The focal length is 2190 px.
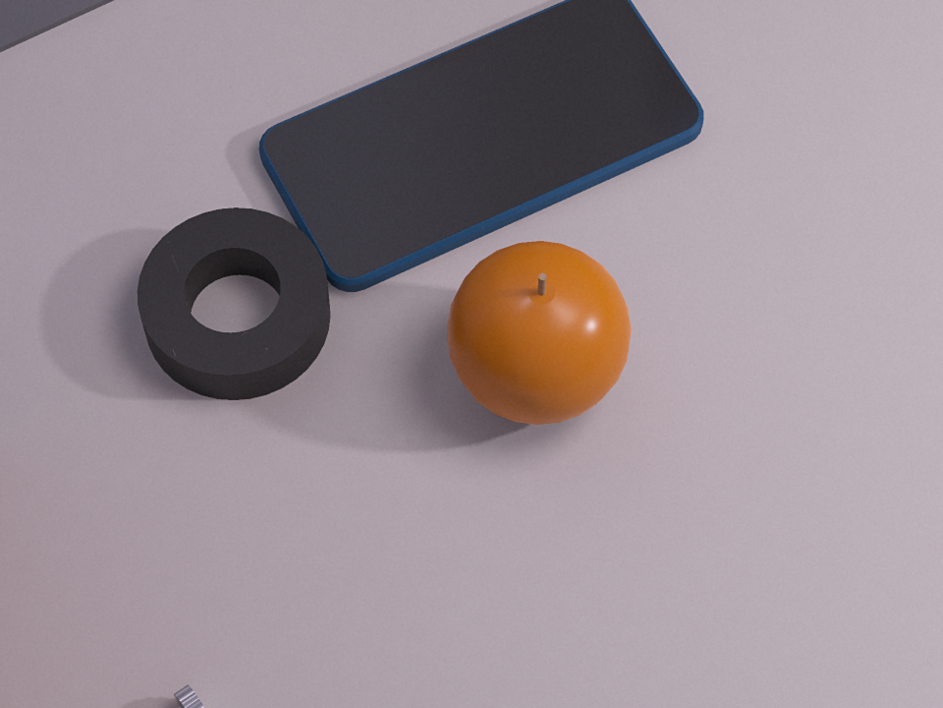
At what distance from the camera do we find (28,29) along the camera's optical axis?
2.597 ft

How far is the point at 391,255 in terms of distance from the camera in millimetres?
744

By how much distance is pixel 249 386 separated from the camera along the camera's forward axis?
0.72m

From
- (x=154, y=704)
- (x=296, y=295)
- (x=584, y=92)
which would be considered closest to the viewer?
(x=154, y=704)

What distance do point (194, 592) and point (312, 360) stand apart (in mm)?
89

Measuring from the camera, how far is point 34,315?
74.2 centimetres

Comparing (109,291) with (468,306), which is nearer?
(468,306)

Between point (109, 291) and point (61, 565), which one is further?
point (109, 291)

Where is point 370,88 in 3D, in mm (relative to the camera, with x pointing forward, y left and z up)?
(774, 36, 94)

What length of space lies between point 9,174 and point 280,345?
12.7 centimetres

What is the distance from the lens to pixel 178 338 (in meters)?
0.72

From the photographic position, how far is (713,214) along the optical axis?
76.1cm

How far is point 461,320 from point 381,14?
157 mm

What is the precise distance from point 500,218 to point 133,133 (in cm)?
13.6

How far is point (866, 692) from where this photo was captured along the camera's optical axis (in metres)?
0.68

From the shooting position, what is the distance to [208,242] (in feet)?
2.41

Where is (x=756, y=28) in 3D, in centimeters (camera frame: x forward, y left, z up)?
(79.6, -10.4, 11.9)
